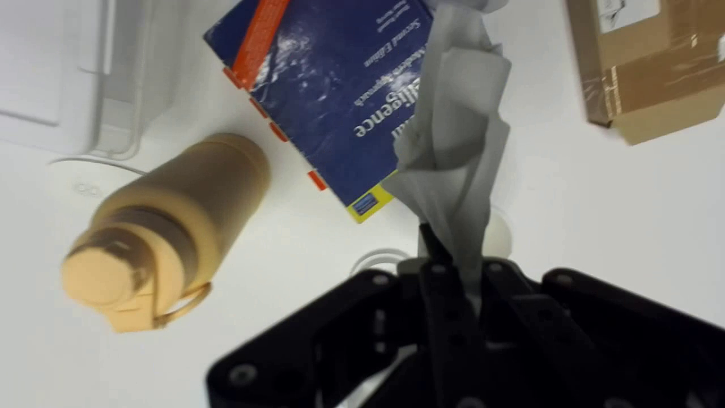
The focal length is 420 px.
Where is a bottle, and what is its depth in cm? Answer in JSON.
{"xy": [147, 254], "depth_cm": 24.4}
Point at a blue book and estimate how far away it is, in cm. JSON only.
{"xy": [323, 55], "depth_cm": 39.9}
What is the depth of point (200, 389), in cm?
7.9
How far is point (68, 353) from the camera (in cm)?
55.8
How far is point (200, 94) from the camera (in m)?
0.44
